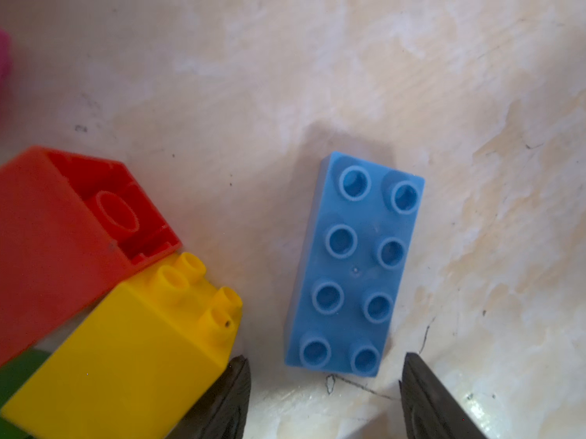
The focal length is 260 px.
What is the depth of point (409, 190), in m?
0.083
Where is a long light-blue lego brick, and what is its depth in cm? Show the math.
Pixel: (366, 197)
Edges: (327, 371), (375, 164)
Size in the image = √((375 − 327)² + (371 − 164)²) = 212 px
Real size ≈ 6.3 cm
Distance from the camera = focal length × real size / size in the image = 260 × 6.3 / 212 = 7.7 cm
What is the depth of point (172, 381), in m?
0.064
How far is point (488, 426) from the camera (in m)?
0.121
